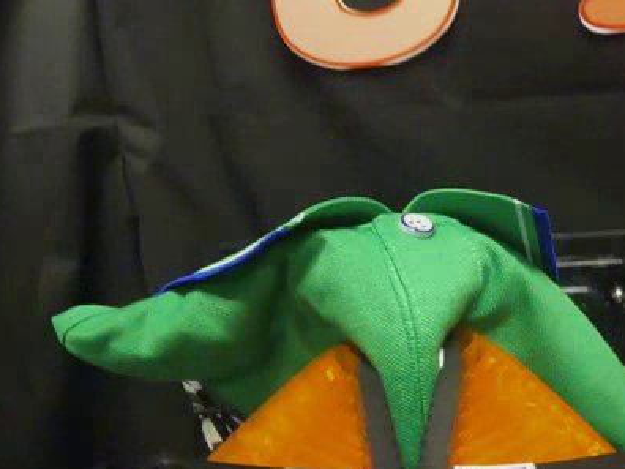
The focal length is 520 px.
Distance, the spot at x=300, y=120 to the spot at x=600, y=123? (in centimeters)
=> The vector from the spot at x=300, y=120 to the spot at x=600, y=123 has a length of 42.7 centimeters.
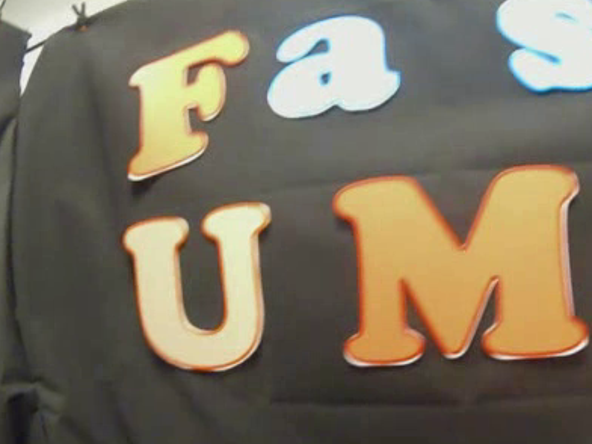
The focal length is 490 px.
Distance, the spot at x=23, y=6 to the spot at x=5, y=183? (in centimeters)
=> The vector from the spot at x=23, y=6 to the spot at x=5, y=183 has a length of 98.8 centimeters.
